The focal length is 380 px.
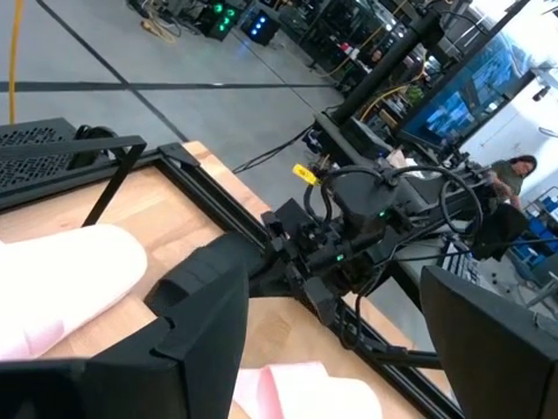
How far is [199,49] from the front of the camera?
4150mm

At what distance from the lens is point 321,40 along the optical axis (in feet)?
18.487

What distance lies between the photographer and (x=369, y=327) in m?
0.677

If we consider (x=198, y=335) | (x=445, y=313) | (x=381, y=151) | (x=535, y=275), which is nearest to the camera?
(x=198, y=335)

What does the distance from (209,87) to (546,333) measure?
3722mm

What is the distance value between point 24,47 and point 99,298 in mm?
2468

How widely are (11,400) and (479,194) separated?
26.52 inches

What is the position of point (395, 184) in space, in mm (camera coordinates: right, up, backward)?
(133, 28, -420)

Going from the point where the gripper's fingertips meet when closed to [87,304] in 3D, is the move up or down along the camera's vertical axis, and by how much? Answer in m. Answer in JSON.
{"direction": "down", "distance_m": 0.057}

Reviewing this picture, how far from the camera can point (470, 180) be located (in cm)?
56.2

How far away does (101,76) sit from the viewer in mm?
2495

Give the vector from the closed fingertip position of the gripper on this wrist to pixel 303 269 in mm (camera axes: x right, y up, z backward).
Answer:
(15, -54, -355)

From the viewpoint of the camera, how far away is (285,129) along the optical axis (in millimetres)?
4087

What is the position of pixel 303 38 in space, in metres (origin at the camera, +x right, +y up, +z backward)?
(0.384, 2.569, -5.675)

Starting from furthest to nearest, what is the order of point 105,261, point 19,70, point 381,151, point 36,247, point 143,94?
point 143,94 > point 19,70 > point 381,151 > point 105,261 > point 36,247

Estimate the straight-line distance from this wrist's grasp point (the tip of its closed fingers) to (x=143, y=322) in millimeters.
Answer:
313

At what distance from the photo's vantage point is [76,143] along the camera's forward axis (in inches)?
11.18

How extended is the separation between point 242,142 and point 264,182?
0.453 metres

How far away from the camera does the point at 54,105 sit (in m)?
1.990

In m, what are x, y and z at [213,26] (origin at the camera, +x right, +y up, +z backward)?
(-0.791, 2.224, -4.628)

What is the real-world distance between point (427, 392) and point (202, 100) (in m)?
2.987

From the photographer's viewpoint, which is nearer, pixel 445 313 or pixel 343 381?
pixel 445 313

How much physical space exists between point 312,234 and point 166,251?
0.209 meters

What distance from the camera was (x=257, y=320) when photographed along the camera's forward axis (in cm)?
54.0

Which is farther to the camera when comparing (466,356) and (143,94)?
(143,94)

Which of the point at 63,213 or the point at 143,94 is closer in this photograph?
the point at 63,213

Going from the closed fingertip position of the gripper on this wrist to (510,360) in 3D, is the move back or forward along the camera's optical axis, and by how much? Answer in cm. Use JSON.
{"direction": "back", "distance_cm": 4.3}
